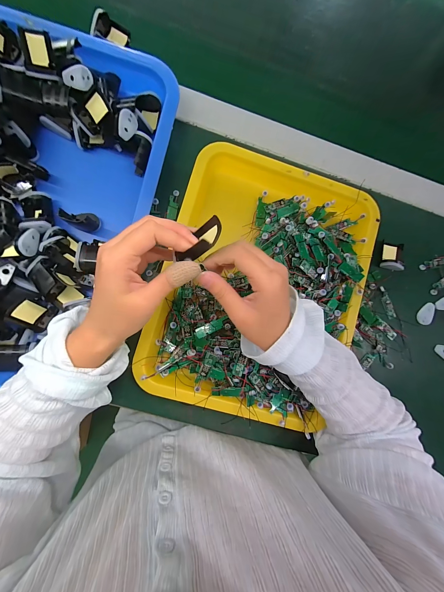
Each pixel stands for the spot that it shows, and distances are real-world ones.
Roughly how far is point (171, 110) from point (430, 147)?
5.623 ft

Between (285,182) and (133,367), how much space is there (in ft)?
1.029

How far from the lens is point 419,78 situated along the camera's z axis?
3.914 feet

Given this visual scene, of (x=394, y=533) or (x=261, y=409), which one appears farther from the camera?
(x=261, y=409)

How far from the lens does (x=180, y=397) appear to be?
10.98 inches

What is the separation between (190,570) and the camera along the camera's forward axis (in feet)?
0.542

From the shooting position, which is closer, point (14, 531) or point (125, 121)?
point (14, 531)

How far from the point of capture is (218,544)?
176mm

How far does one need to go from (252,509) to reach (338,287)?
0.261 metres

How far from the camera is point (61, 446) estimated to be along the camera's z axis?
27.0 centimetres

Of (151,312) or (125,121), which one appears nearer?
(151,312)

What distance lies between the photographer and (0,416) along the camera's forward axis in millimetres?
203

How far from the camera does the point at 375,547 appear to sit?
0.580 feet

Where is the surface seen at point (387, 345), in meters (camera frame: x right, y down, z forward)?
(0.245, 0.074, 0.348)

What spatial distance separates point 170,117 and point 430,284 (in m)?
0.445

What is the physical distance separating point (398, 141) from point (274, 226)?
171.2cm

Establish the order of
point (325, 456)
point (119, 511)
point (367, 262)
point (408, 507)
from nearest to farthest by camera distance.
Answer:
point (408, 507) → point (119, 511) → point (325, 456) → point (367, 262)

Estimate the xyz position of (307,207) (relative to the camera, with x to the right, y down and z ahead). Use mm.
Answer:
(124, -128, 339)

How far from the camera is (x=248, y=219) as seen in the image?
1.087 feet

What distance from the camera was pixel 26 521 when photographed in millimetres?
214

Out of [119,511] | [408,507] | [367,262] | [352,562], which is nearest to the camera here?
[352,562]

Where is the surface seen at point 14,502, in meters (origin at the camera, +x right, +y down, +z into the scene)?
(-0.185, 0.183, 0.209)

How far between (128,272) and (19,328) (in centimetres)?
20.0
